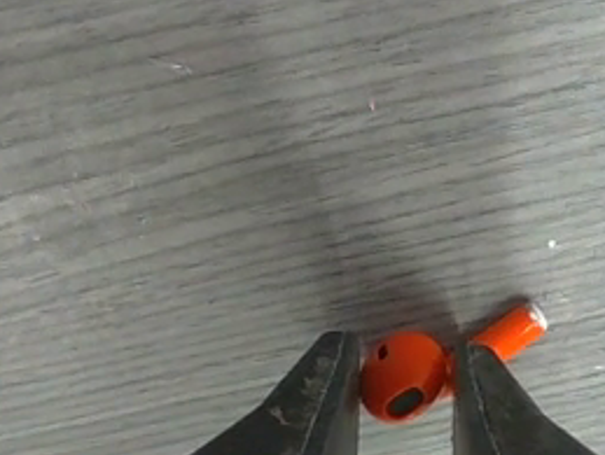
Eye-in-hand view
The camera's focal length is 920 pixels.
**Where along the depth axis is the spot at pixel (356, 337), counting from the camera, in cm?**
14.2

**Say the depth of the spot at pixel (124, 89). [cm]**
14.0

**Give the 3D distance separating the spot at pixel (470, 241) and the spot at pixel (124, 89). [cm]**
5.8

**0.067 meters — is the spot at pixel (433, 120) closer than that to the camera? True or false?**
false

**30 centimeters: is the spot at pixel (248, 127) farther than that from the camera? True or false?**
false

